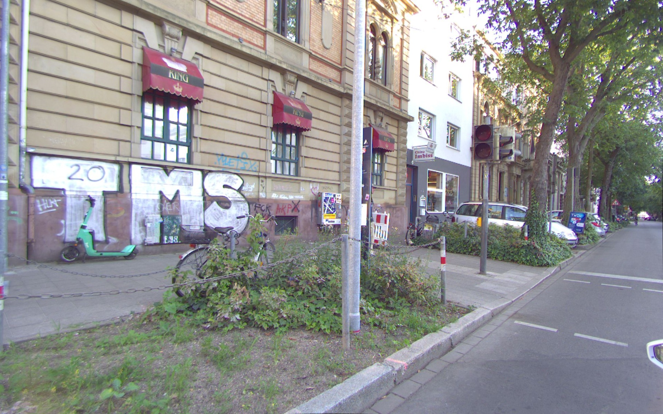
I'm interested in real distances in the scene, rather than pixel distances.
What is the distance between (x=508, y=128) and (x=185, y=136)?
7.43 meters

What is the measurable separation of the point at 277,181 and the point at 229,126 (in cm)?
208

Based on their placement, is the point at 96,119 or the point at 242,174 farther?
the point at 242,174

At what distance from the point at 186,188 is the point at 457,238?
25.4ft

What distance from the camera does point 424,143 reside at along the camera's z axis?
622 inches

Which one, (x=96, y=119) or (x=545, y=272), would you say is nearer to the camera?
(x=96, y=119)

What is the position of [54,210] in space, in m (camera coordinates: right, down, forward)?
(-5.09, 0.01, 6.18)

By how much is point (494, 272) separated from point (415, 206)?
9.23 meters

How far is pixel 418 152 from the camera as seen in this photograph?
1604cm

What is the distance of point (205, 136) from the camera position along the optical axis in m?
8.44

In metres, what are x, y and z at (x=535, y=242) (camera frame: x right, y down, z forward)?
(5.64, 0.88, 9.51)

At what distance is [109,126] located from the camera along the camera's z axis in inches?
270

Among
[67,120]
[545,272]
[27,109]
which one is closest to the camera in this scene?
[27,109]

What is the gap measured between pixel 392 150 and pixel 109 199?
432 inches

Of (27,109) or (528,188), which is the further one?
(528,188)

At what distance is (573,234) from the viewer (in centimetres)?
1257

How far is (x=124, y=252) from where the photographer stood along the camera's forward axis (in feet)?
22.2

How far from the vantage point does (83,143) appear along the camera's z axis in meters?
6.55

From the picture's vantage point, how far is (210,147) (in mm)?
8523

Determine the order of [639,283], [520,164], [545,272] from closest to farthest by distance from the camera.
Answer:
1. [639,283]
2. [545,272]
3. [520,164]

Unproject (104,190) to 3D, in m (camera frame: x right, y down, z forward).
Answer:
(-4.60, -0.37, 6.81)

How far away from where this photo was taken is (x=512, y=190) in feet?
98.2

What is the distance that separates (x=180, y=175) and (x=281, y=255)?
4.64 m
